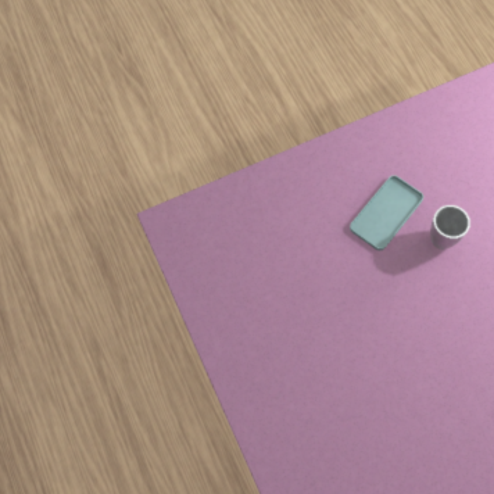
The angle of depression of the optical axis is 68°.
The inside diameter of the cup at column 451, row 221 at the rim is 5.2 centimeters.
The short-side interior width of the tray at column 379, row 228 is 6.6 centimeters.
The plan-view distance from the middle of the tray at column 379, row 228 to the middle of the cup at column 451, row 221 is 10.2 centimeters.
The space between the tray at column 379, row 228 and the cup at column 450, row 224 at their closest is 4.4 centimeters.
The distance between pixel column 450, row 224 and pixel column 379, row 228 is 11.7 centimeters.
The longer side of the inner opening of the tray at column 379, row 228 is 12.7 centimeters.
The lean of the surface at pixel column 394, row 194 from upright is 90°.
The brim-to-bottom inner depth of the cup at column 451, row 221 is 6.8 centimeters.
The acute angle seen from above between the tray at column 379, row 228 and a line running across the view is 50°.
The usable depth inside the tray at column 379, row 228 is 0.8 centimeters.
